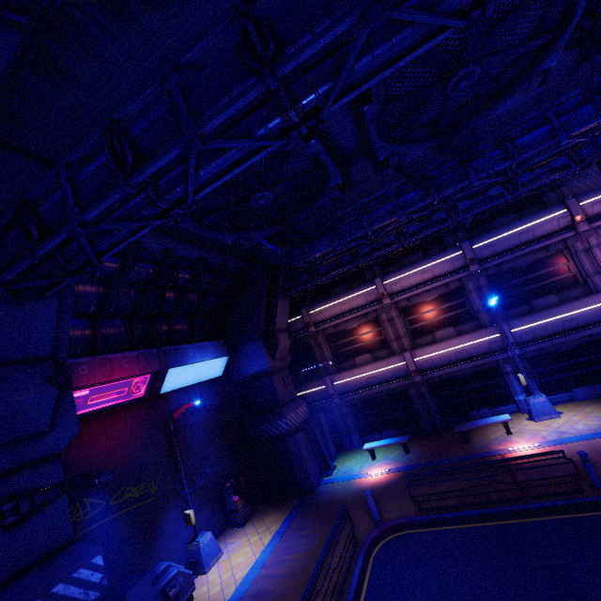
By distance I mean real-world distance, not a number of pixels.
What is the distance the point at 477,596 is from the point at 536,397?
1040 cm

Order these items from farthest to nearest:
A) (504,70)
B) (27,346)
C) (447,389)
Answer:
(447,389)
(504,70)
(27,346)

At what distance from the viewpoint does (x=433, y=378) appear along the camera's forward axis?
57.1 feet

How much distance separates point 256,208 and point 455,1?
8.49 metres

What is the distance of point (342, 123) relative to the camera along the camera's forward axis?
923 cm

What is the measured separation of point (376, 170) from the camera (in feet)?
35.2

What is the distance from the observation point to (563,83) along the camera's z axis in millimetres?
11055

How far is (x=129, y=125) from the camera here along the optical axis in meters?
6.95

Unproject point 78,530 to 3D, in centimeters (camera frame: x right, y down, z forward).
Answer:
(-695, 719, 941)

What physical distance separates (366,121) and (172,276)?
9549mm

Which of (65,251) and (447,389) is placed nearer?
(65,251)

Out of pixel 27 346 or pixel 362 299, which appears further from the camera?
pixel 362 299

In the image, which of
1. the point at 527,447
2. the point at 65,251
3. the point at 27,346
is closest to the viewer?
the point at 65,251

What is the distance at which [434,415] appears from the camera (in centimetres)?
1716

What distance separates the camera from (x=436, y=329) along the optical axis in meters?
17.7

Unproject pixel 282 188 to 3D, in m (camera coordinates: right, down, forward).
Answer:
(-0.59, -3.61, 9.66)

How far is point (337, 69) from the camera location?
369 cm

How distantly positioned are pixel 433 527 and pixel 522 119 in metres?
13.4

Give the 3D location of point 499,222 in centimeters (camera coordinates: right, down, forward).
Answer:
(1082, -427, 1638)

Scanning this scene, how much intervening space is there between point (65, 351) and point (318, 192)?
30.0ft

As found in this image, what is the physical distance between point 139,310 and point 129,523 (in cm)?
774

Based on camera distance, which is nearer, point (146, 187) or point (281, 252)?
point (146, 187)

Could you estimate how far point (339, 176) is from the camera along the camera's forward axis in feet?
32.1
